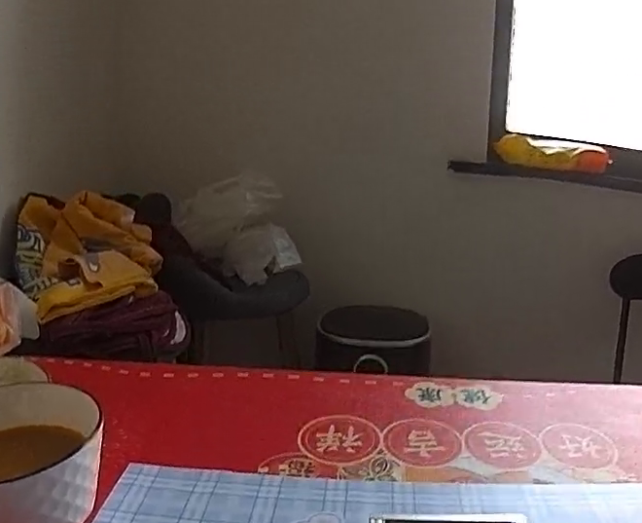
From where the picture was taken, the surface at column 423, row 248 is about 1316 mm away.
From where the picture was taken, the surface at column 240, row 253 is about 1117 mm away.
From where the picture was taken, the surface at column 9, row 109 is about 898 mm away.
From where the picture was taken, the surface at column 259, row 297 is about 1092 mm away.
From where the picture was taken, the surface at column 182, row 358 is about 986 mm away.
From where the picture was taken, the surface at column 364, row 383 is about 624 mm away.
